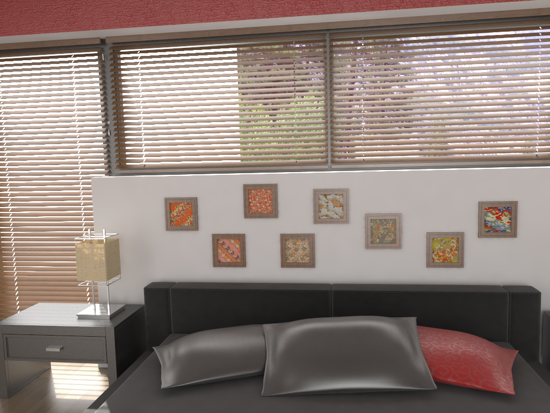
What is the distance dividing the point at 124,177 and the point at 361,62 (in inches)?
63.1

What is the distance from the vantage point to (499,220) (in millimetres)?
2615

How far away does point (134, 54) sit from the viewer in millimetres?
3153

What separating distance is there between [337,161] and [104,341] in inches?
66.7

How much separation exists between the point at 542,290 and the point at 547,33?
4.80ft

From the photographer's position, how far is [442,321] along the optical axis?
253 centimetres

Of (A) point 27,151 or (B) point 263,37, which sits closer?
(B) point 263,37

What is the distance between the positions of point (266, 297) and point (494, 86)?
1815 mm

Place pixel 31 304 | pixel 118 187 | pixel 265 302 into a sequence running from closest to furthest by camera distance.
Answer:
pixel 265 302, pixel 118 187, pixel 31 304

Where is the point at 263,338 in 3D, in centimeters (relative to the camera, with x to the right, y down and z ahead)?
(-5, 62, 225)

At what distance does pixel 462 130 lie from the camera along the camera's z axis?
2.85 metres

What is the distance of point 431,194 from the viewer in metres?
2.65

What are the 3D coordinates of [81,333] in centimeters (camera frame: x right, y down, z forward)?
(-103, 67, 254)

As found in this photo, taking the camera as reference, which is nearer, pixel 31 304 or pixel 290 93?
pixel 290 93

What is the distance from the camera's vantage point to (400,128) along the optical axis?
2.92 meters

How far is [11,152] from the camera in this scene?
3293mm

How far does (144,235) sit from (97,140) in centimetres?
79

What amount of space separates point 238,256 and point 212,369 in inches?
34.4

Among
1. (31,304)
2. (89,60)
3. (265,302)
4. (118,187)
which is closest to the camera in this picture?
(265,302)

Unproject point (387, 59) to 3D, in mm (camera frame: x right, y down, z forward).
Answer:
(684, -892, 2893)

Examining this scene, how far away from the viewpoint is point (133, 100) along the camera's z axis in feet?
10.3

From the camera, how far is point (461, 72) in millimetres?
2886
